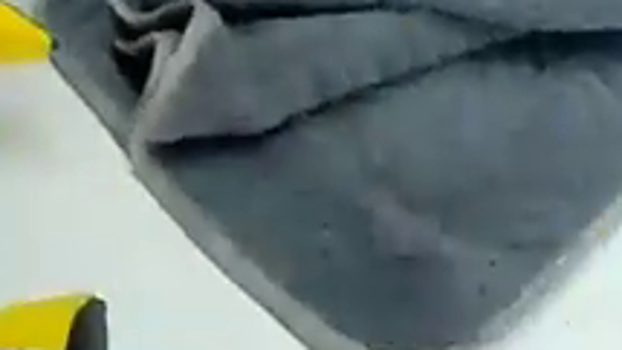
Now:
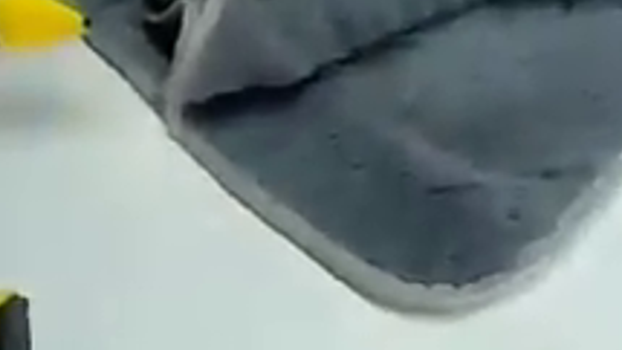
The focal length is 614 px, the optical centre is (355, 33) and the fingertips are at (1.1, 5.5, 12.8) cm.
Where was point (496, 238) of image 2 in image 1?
[461, 311]
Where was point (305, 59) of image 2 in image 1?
[276, 108]
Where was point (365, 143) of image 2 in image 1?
[334, 202]
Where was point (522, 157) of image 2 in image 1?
[489, 226]
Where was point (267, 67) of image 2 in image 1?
[238, 116]
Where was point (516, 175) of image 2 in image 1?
[483, 246]
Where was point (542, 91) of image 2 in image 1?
[512, 157]
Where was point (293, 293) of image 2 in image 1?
out of view
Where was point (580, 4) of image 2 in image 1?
[553, 65]
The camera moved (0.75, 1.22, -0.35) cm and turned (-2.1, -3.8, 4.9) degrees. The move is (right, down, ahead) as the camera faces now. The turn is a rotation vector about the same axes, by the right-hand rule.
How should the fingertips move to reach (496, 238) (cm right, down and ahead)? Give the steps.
Match in image 1: (461, 311)
Lens distortion: too large to triangulate
Estimated depth ~ 17.2 cm
Right of the camera ~ 4.2 cm
Down from the camera ~ 6.1 cm
From the fingertips = (right, down, depth) - fingertips = (4.2, 6.1, 17.2) - (1.1, 5.5, 12.8) = (3.1, 0.6, 4.4) cm
Between the fingers? no
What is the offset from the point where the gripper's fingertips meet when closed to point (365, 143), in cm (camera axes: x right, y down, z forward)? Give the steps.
Match in image 1: (334, 202)
Lens distortion: too large to triangulate
Estimated depth ~ 22.3 cm
Right of the camera = (x - centre x) * depth / focal length = (365 - 355) * 22.3 / 614 = 0.4 cm
Down from the camera = (y - centre y) * depth / focal length = (143 - 33) * 22.3 / 614 = 4.0 cm
From the fingertips = (right, down, depth) - fingertips = (0.4, 4.0, 22.3) - (1.1, 5.5, 12.8) = (-0.7, -1.5, 9.5) cm
Between the fingers? no
